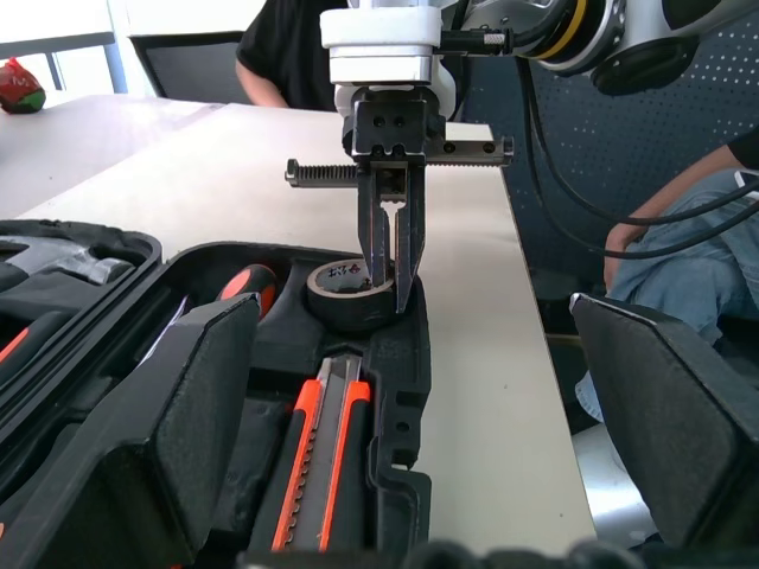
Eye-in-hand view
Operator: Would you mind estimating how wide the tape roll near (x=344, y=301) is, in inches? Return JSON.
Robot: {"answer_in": 1.7}
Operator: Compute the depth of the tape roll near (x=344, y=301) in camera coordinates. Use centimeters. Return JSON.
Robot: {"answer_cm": 22.2}
